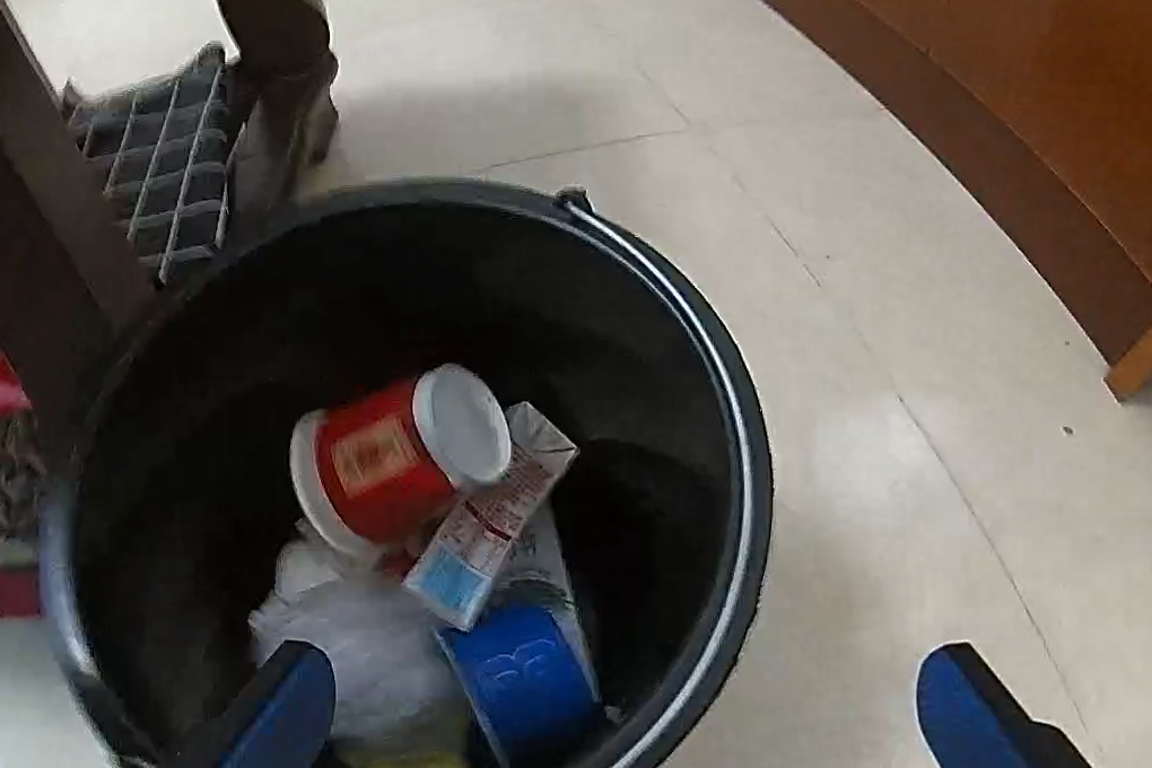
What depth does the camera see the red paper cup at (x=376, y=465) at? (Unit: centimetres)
Approximately 26.8 centimetres
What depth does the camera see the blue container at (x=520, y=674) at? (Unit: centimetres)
Approximately 28.7 centimetres
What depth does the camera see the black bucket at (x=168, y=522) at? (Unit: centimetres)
Approximately 23.7 centimetres
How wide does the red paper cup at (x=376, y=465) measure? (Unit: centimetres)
Approximately 5.7 centimetres
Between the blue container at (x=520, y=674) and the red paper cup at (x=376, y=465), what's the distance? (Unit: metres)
Approximately 0.108 metres
